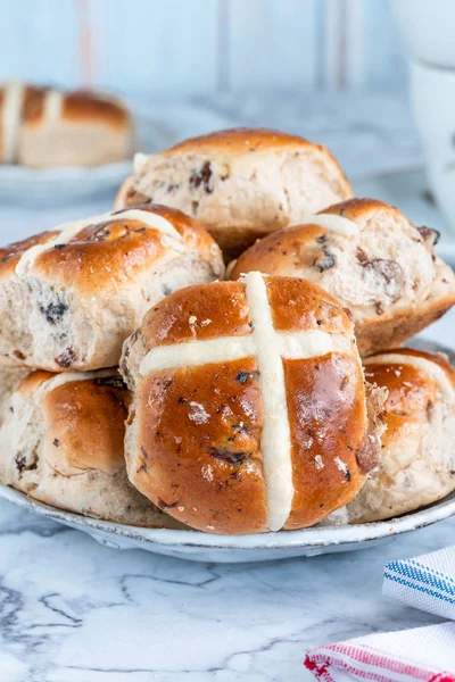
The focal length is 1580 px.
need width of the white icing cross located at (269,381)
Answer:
6.3 cm.
